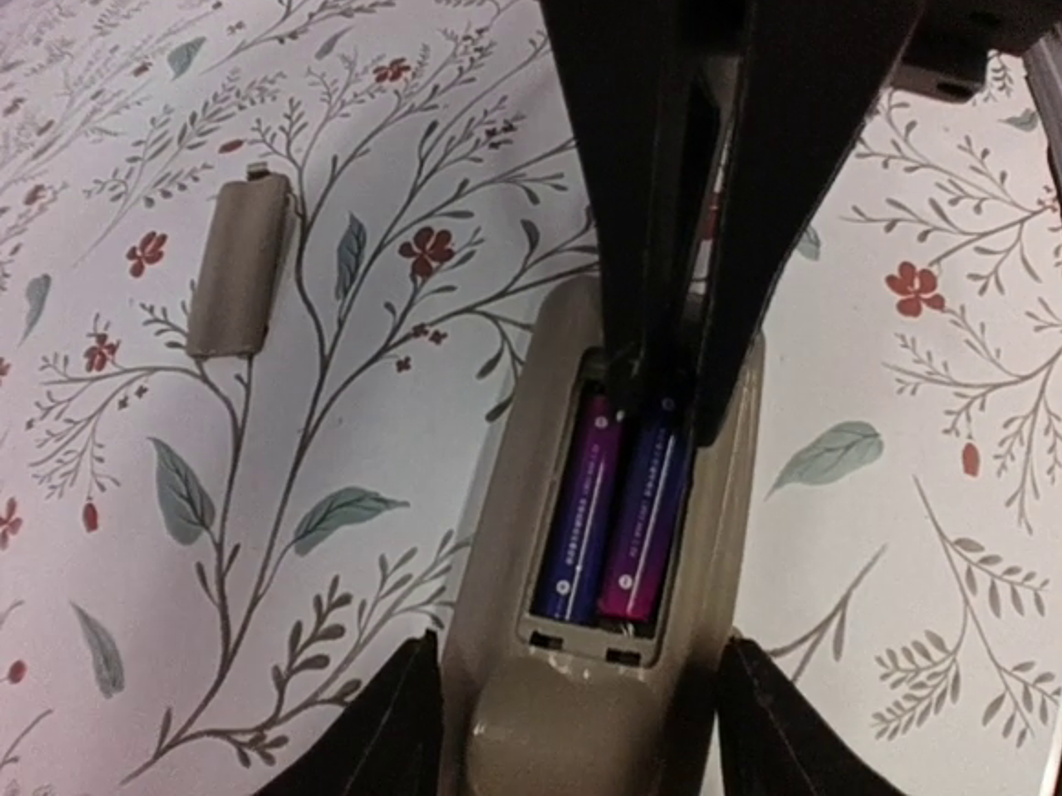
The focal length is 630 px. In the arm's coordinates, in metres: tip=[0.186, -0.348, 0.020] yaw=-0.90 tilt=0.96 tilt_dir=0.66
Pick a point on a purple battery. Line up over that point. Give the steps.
Purple battery: pixel (575, 549)
Where the gripper would land: (583, 664)
Error right in the image ≈ -0.001 m
Error up in the image ≈ 0.019 m
Image right, in the arm's axes = (cos(yaw), sin(yaw)) = (cos(-0.90), sin(-0.90)) = (0.622, -0.783)
Image up, in the arm's axes = (-sin(yaw), cos(yaw)) = (0.783, 0.622)
Move = error right × image right + error up × image up = -0.001 × (0.622, -0.783) + 0.019 × (0.783, 0.622) = (0.014, 0.013) m
New position = tip + move = (0.186, -0.348) + (0.014, 0.013) = (0.200, -0.335) m
Distance to move = √(0.014² + 0.013²) = 0.019 m
Lined up before the move (within 0.02 m)? 0.019 < 0.02, so yes
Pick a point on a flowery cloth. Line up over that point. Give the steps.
Flowery cloth: pixel (229, 531)
Where the gripper would land: (583, 664)
Error right in the image ≈ -0.080 m
Error up in the image ≈ 0.023 m
Image right, in the arm's axes = (cos(yaw), sin(yaw)) = (cos(-0.90), sin(-0.90)) = (0.622, -0.783)
Image up, in the arm's axes = (-sin(yaw), cos(yaw)) = (0.783, 0.622)
Move = error right × image right + error up × image up = -0.080 × (0.622, -0.783) + 0.023 × (0.783, 0.622) = (-0.032, 0.077) m
New position = tip + move = (0.186, -0.348) + (-0.032, 0.077) = (0.154, -0.271) m
Distance to move = √((-0.032)² + 0.077²) = 0.083 m
Lined up before the move (within 0.02 m)? 0.083 ≥ 0.02, so no
